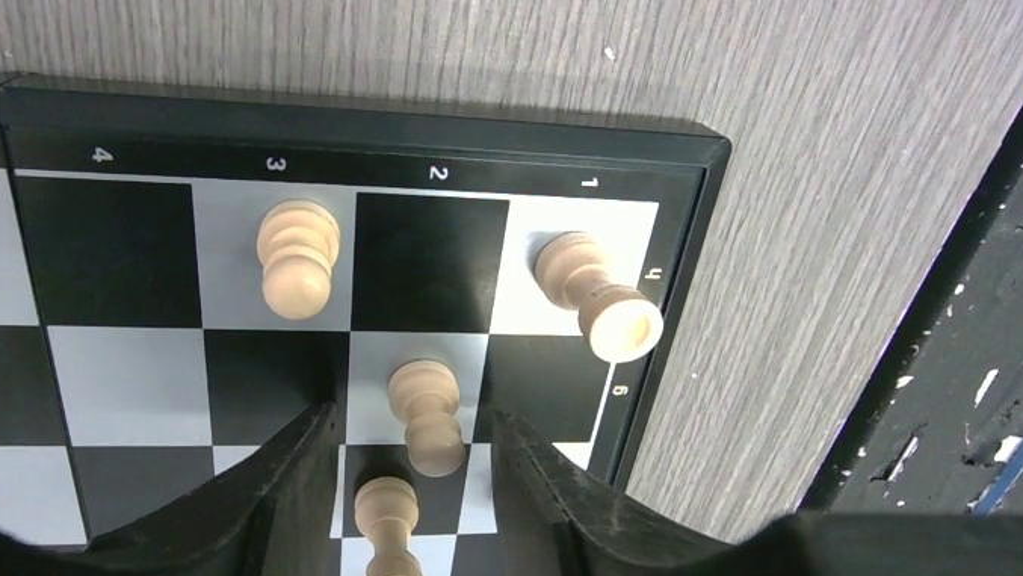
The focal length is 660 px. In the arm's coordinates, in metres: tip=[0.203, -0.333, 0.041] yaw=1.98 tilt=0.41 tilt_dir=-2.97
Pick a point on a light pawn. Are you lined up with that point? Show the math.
Light pawn: at (392, 543)
Spot straight below the gripper: (409, 420)
Error right in the picture ≈ -0.004 m
Error up in the picture ≈ -0.028 m
Picture right, in the arm's axes = (cos(yaw), sin(yaw)) = (cos(1.98), sin(1.98)) = (-0.398, 0.917)
Picture up, in the arm's axes = (-sin(yaw), cos(yaw)) = (-0.917, -0.398)
Move = error right * picture right + error up * picture up = -0.004 * (-0.398, 0.917) + (-0.028) * (-0.917, -0.398) = (0.027, 0.007) m
New position = tip + move = (0.203, -0.333) + (0.027, 0.007) = (0.230, -0.326) m
Length of the move = sqrt(0.027^2 + 0.007^2) = 0.028 m
Lined up (within 0.02 m)? 0.028 >= 0.02, so no
